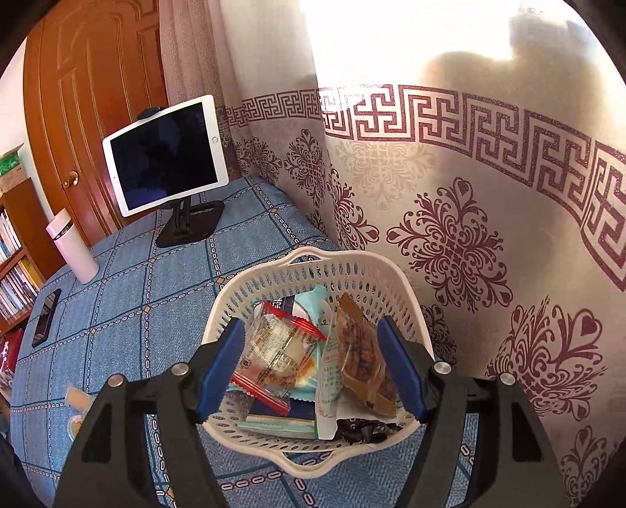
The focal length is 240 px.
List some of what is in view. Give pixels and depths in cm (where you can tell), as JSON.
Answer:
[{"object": "patterned curtain", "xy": [450, 242], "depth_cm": 19.9}, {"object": "red-edged clear packet", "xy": [278, 348]}, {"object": "brown packet", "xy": [360, 352], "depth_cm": 14.2}, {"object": "black stand", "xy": [185, 224], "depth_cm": 40.8}, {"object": "white slotted basket", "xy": [250, 281], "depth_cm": 22.3}]

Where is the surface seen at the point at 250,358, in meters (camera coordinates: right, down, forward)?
(-0.038, 0.063, 0.138)

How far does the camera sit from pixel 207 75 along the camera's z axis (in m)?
0.431

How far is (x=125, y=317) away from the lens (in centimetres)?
27.6

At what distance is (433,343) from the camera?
11.01 inches

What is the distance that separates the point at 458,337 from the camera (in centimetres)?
22.7

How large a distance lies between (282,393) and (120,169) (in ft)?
1.491

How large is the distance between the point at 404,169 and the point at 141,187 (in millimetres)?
425

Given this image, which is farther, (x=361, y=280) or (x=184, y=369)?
(x=361, y=280)

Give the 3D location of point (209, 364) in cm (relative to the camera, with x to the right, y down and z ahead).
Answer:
(-3.8, 3.9, 7.6)

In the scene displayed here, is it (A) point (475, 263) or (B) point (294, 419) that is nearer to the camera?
(B) point (294, 419)

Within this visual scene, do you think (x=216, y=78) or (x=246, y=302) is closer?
(x=246, y=302)

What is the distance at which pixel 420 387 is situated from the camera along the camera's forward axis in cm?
6.6

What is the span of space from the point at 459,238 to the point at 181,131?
0.421 m

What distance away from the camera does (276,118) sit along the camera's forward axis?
376 mm

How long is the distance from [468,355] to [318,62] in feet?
1.105

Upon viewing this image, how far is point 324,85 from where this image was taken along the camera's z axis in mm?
171

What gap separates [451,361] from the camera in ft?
0.822
